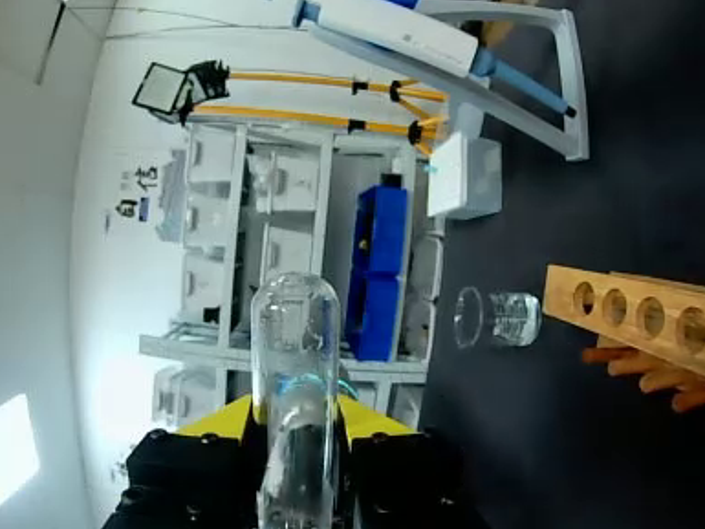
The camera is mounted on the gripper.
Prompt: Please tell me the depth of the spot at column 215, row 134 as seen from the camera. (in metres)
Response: ~1.728 metres

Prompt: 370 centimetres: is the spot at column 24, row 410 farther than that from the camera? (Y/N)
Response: N

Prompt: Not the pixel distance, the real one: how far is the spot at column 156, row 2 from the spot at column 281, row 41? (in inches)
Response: ~41.7 inches

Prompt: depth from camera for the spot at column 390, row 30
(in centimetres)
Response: ~20.8 centimetres

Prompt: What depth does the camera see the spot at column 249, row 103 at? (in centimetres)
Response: ~219.2 centimetres

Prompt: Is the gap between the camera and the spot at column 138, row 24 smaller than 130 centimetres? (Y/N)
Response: N

